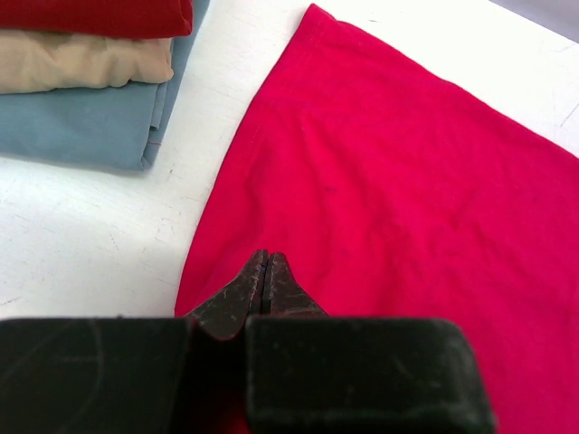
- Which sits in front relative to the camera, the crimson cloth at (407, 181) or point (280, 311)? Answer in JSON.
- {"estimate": "point (280, 311)"}
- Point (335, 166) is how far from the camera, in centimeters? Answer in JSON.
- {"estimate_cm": 28.5}
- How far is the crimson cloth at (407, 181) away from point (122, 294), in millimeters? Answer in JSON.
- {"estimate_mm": 236}
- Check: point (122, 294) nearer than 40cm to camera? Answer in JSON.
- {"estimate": true}
